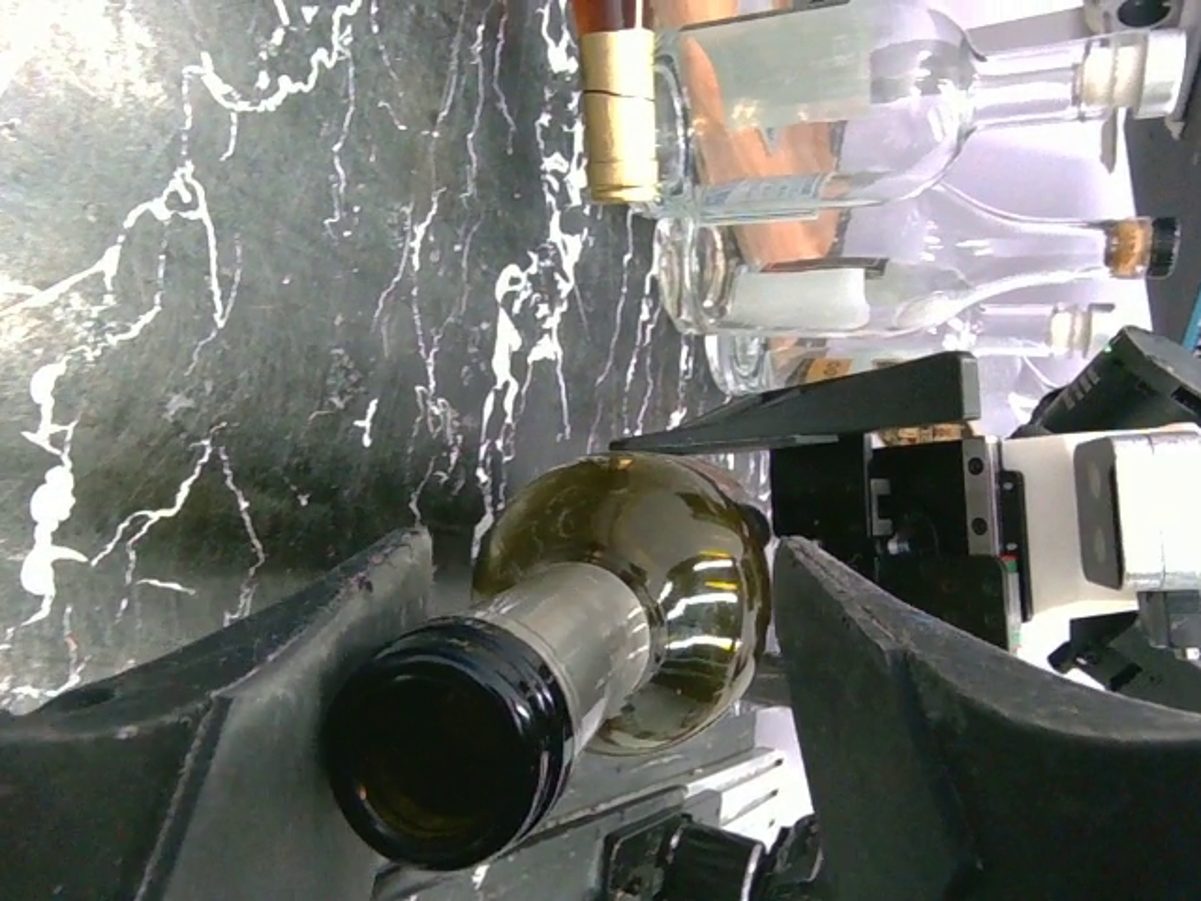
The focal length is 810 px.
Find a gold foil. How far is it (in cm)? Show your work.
Position in the image: (616, 51)
Edge pixels: (582, 117), (653, 114)
Size in pixels = sqrt((653 - 582)^2 + (117 - 114)^2) = 71 px
True size: about 2.8 cm
Distance from the camera = focal length * true size / size in pixels = 810 * 2.8 / 71 = 31.9 cm
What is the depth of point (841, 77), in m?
0.356
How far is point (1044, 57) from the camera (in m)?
0.341
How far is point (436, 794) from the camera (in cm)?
9.4
